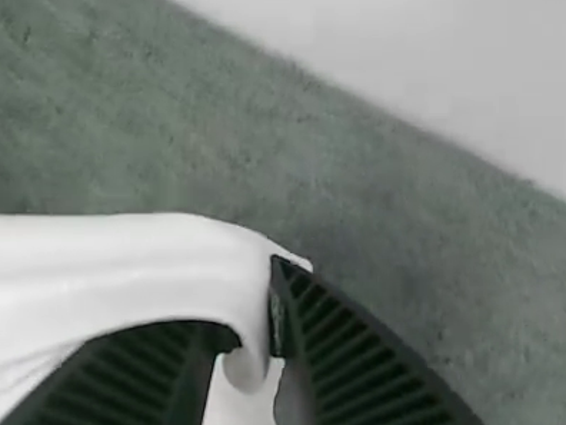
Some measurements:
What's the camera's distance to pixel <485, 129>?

About 32.7 centimetres

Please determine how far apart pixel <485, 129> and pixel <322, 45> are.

About 9.5 centimetres

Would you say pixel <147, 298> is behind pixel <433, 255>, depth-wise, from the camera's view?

No

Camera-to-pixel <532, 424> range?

About 29.3 centimetres

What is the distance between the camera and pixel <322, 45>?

About 31.2 centimetres

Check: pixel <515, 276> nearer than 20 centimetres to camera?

No

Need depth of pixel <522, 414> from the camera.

About 29.3 centimetres

